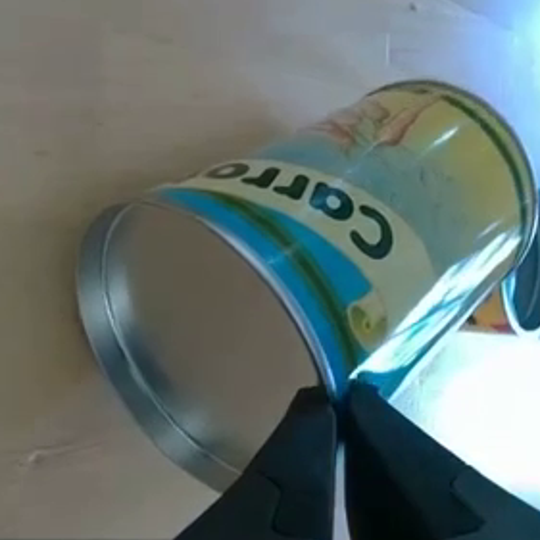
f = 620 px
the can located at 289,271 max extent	4.5 inches
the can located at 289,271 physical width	2.1 inches
